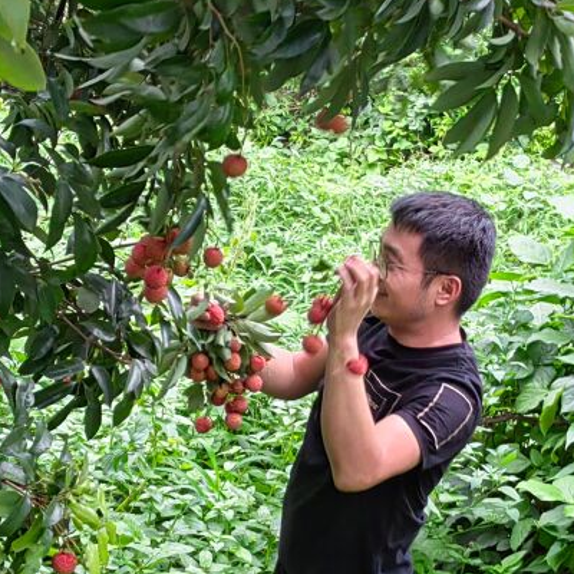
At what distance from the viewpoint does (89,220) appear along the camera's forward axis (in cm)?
152

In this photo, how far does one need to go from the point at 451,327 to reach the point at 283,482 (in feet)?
4.18

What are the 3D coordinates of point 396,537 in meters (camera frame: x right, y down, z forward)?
(0.19, 0.43, 2.15)

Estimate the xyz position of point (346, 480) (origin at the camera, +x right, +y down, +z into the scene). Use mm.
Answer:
(93, 303, 1956)

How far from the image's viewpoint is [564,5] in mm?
1279

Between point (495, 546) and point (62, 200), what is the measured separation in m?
1.98

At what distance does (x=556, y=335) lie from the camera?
10.2ft

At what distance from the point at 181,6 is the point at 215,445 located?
235 cm

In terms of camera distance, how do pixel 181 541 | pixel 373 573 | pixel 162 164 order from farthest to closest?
pixel 181 541
pixel 373 573
pixel 162 164

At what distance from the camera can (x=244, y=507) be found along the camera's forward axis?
3.10 metres

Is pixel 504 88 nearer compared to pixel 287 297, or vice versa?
pixel 504 88

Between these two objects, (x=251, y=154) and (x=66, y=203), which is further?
(x=251, y=154)

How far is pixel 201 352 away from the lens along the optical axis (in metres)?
1.82

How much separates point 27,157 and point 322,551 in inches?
37.3

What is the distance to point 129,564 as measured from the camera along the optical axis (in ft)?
9.33

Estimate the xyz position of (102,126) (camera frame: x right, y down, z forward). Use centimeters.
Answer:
(-24, -21, 164)

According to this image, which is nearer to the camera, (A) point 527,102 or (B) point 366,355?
(A) point 527,102

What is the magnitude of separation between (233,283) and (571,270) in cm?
128

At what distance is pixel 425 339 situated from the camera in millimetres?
2165

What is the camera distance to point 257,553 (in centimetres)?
299

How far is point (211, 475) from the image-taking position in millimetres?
3266

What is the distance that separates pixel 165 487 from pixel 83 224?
5.78 ft

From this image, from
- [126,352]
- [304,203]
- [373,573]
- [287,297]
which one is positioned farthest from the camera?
[304,203]
